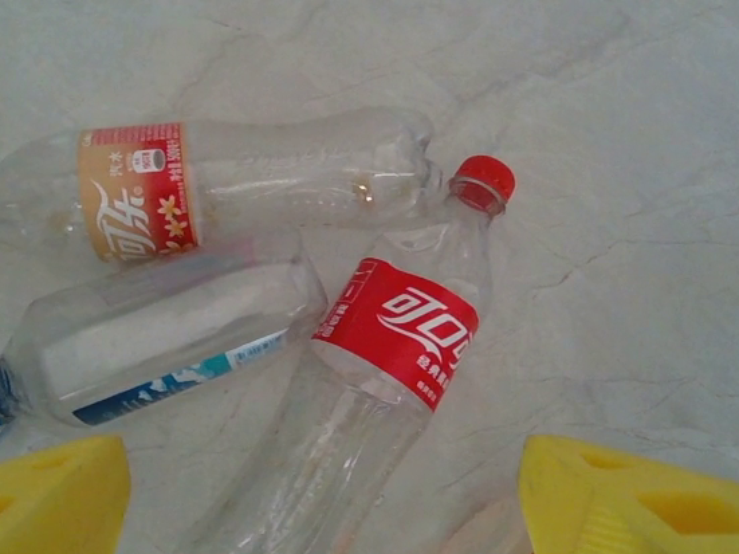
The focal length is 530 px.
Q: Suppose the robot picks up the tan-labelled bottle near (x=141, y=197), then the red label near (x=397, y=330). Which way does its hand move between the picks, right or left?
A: right
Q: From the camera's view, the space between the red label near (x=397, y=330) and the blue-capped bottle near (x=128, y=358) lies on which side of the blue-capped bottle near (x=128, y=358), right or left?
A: right
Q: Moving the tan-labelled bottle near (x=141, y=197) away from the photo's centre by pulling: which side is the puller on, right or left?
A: left
